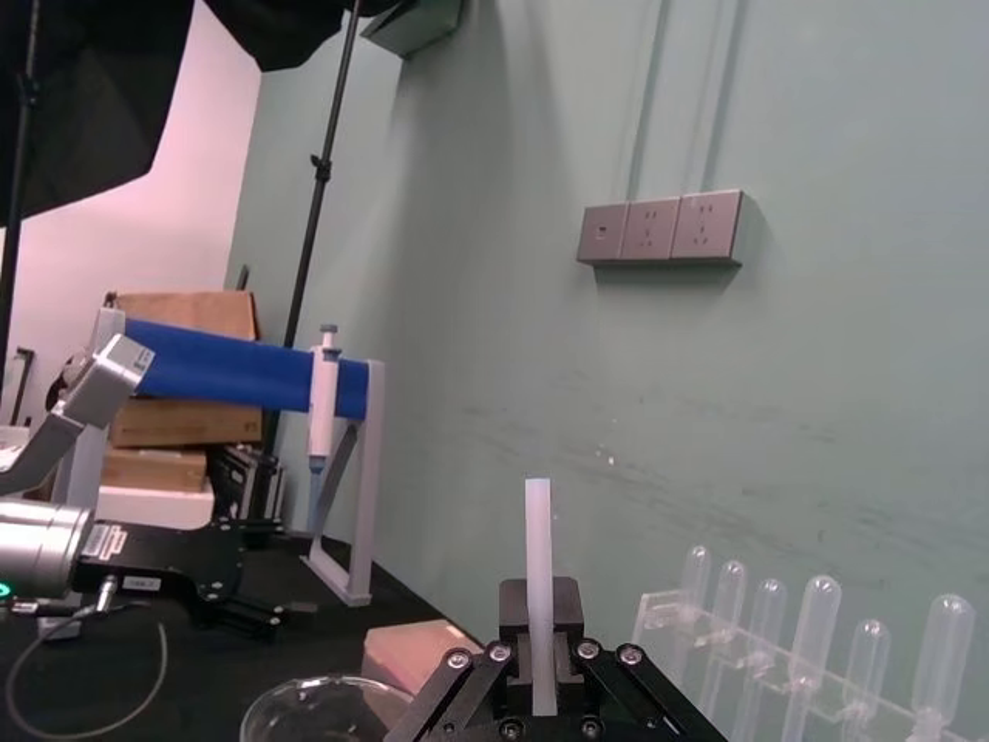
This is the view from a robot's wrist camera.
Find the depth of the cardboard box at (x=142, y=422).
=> 65.8 inches.
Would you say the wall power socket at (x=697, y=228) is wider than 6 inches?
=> No.
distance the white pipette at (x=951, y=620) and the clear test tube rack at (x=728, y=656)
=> 4.0 inches.
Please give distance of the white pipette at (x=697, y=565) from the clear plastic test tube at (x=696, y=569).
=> 0.1 inches.
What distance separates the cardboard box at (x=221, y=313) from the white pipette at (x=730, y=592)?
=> 66.7 inches.
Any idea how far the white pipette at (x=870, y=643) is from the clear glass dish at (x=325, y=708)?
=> 10.2 inches.
